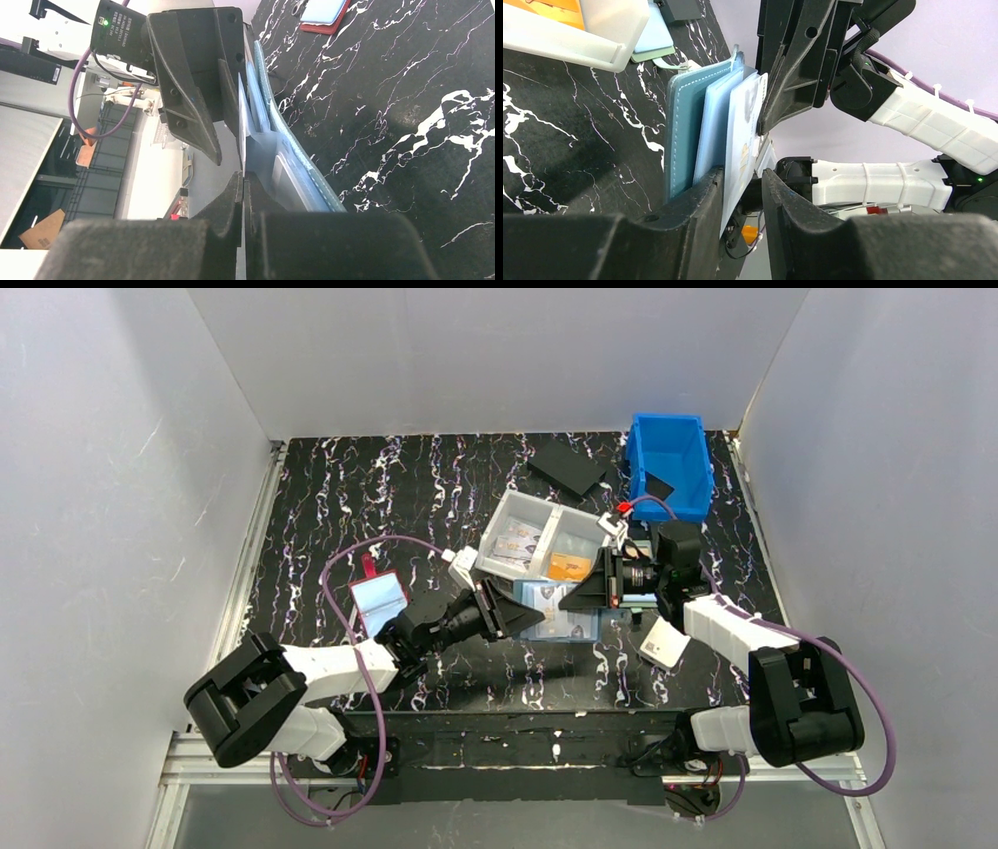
Left/right offset of the card holder at [684, 122] with respect to the end effector?
[A] 26 millimeters to the right
[B] 26 millimeters to the left
-> [B]
